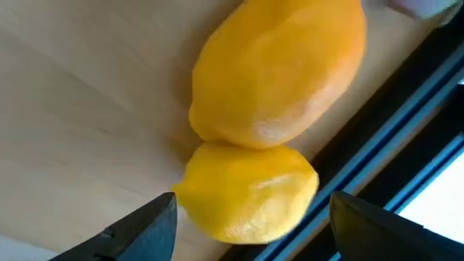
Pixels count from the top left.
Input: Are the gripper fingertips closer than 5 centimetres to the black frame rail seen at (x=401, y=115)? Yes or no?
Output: no
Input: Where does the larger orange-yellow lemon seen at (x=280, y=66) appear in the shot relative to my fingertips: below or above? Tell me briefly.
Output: The larger orange-yellow lemon seen at (x=280, y=66) appears above the fingertips in the shot.
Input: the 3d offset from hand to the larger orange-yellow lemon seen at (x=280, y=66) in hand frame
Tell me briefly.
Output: 0.8 centimetres to the right, 5.1 centimetres up and 0.2 centimetres forward, gripper frame.
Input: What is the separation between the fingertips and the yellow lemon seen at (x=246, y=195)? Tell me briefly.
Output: Roughly 0.8 centimetres.
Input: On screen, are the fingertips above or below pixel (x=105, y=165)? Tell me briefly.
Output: The fingertips appear below pixel (x=105, y=165) in the frame.
